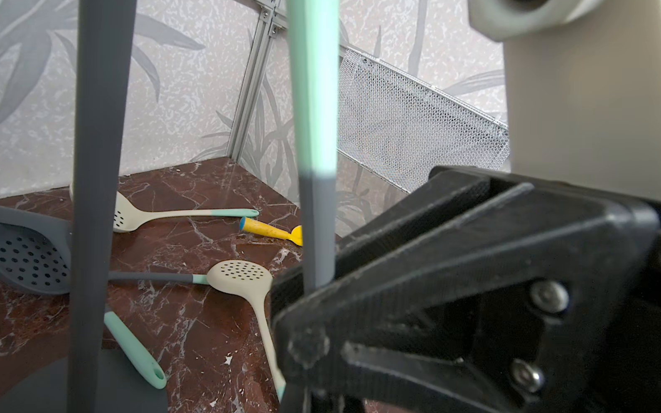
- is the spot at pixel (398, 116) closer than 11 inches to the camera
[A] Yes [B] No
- [B]
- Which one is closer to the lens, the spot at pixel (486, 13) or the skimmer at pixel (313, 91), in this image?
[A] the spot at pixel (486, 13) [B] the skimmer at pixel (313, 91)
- [B]
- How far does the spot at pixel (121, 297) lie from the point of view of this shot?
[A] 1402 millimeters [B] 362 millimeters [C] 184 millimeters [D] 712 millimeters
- [B]
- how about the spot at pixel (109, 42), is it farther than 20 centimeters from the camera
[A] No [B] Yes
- [A]
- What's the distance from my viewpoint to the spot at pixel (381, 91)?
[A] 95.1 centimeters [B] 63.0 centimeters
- [B]
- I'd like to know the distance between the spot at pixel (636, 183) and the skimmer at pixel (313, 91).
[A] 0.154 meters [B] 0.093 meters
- [B]
